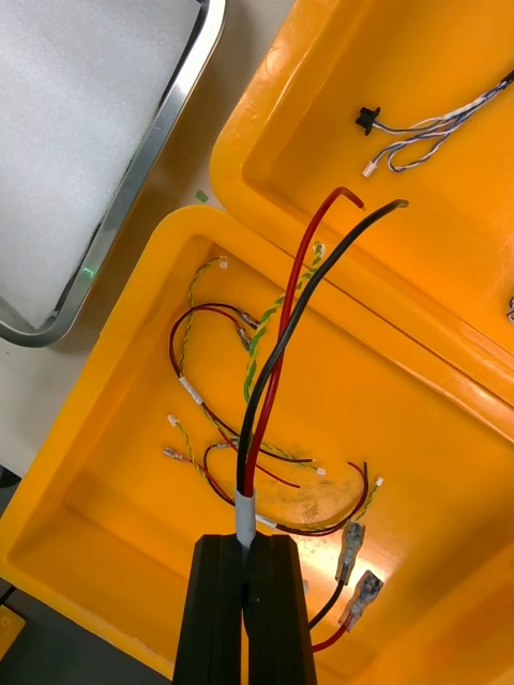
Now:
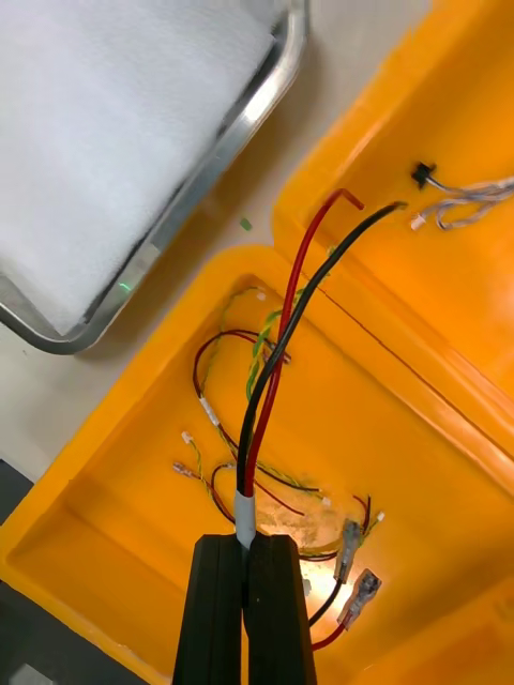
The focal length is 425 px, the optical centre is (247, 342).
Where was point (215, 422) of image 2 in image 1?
[198, 401]
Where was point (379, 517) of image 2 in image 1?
[378, 482]
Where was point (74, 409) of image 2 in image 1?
[61, 405]
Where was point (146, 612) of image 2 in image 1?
[154, 604]
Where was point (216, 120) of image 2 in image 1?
[155, 94]
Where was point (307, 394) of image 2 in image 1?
[286, 361]
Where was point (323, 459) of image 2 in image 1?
[312, 427]
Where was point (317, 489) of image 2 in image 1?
[310, 460]
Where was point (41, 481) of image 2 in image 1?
[28, 475]
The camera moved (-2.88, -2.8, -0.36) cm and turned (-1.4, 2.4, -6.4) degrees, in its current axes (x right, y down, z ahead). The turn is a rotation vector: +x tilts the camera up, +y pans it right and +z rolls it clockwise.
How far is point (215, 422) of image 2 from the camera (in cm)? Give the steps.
In image 1: (198, 401)
Lens distortion: small
With the camera's turn undone = (198, 401) rotated by (1.4, -2.4, 6.4) degrees = (174, 384)
Shift in x = 174 − 215 = -41 px
Pixels from centre = 174 − 247 = -73 px
Depth = (focal length × move right − pixels from centre × move ahead) / shift = (425 × (-2.88) − (-73) × (-0.36)) / (-41) = (-1224 − 26.28) / (-41) = -1250.28 / (-41) = 30.5 cm
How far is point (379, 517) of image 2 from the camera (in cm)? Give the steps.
In image 1: (378, 482)
Lens distortion: small
With the camera's turn undone = (378, 482) rotated by (1.4, -2.4, 6.4) degrees = (342, 482)
Shift in x = 342 − 379 = -37 px
Pixels from centre = 342 − 247 = 95 px
Depth = (focal length × move right − pixels from centre × move ahead) / shift = (425 × (-2.88) − 95 × (-0.36)) / (-37) = (-1224 − (-34.2)) / (-37) = -1189.8 / (-37) = 32.2 cm
